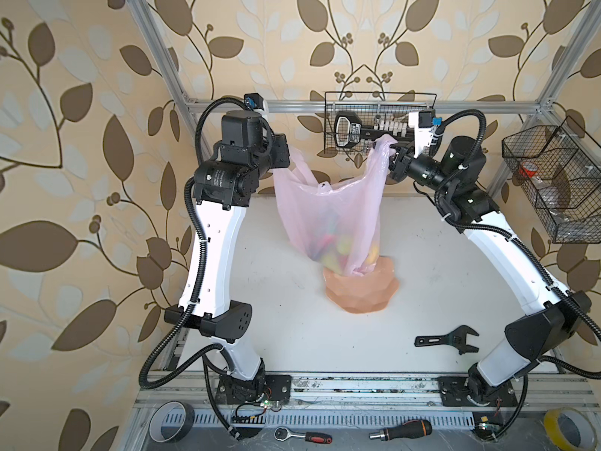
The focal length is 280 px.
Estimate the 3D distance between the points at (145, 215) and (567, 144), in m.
1.217
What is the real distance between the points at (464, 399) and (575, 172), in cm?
68.9
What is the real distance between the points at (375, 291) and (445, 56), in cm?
75.5
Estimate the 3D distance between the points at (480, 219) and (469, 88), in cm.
60.6
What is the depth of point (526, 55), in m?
0.822
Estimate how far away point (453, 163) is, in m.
0.508
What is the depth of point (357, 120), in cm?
82.4
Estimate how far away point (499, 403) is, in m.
0.732
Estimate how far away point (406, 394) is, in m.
0.758
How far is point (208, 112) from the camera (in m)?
0.539
